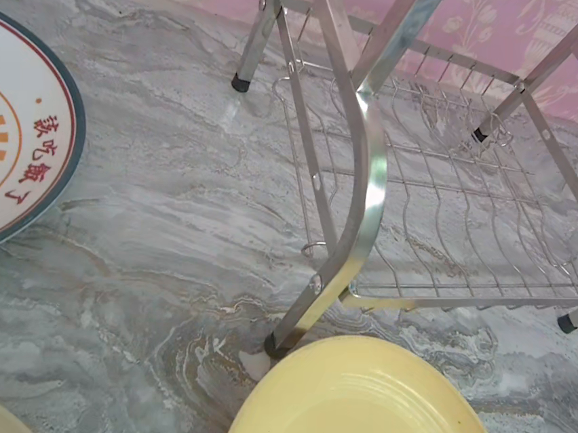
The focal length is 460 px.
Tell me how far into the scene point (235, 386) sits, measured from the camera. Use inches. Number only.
11.1
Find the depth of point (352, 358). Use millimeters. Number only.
298
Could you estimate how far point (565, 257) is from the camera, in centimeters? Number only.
50.1
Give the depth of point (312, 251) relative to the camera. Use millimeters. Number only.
357
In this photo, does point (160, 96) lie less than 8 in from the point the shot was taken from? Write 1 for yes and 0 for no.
0
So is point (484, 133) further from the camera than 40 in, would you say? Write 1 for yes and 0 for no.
0
